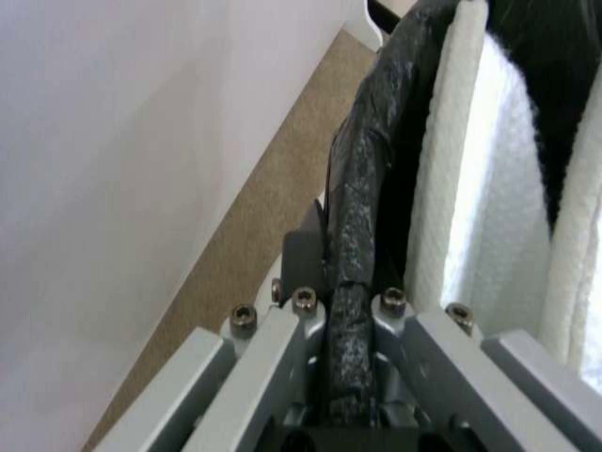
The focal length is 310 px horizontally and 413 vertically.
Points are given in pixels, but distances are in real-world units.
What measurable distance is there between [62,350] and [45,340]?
0.03 metres

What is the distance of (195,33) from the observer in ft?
0.97

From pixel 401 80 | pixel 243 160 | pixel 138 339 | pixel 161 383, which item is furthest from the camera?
pixel 243 160

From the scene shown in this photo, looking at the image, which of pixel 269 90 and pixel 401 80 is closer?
pixel 401 80

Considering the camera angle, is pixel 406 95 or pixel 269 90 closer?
pixel 406 95

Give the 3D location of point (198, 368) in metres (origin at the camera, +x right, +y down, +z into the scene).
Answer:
(-0.026, 0.027, 0.077)

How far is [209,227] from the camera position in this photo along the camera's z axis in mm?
514

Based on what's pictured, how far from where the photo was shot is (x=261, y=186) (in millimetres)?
603

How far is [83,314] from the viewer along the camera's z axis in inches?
12.28

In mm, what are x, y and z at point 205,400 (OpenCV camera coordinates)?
(-24, 33, 77)

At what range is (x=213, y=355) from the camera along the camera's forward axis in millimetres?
81

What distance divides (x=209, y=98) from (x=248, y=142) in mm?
174

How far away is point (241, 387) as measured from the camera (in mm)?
71

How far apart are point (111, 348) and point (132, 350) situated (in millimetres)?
49

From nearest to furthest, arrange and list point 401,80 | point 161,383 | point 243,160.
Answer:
point 161,383 < point 401,80 < point 243,160

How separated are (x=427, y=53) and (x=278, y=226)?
457 mm

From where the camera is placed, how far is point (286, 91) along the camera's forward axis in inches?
24.65

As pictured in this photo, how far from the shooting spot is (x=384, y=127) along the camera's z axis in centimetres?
12.2

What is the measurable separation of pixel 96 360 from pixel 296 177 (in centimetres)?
40.8

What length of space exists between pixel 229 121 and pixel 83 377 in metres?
0.30

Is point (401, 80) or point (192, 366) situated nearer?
point (192, 366)

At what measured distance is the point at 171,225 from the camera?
40.3cm

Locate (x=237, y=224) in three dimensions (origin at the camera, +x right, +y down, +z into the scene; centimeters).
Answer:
(-11.4, -0.1, 55.8)
